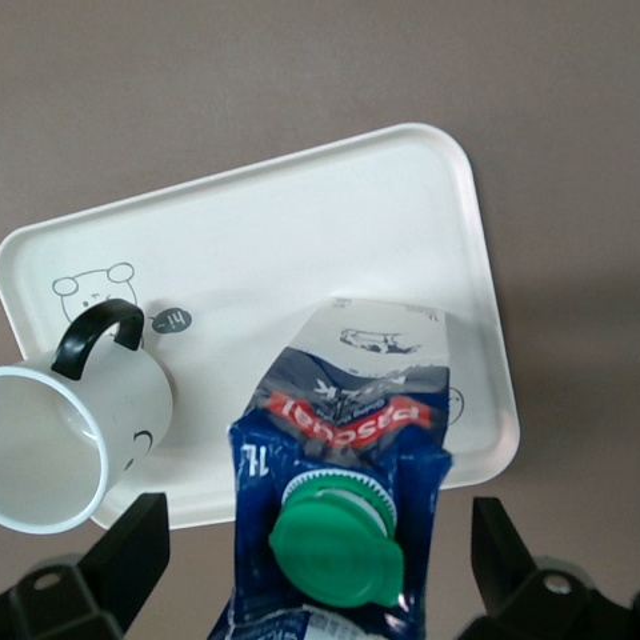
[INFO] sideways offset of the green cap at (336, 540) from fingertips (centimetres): 0.5 right
